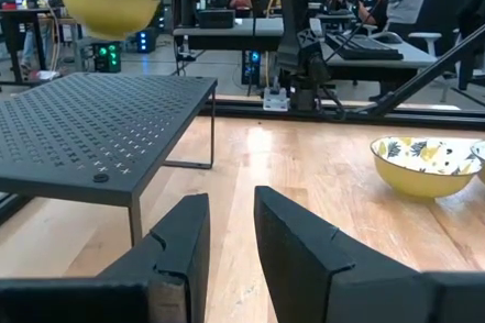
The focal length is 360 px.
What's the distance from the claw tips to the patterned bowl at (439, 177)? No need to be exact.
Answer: 40 cm.
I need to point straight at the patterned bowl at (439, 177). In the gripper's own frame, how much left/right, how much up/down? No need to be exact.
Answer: Right: 27 cm; down: 13 cm.
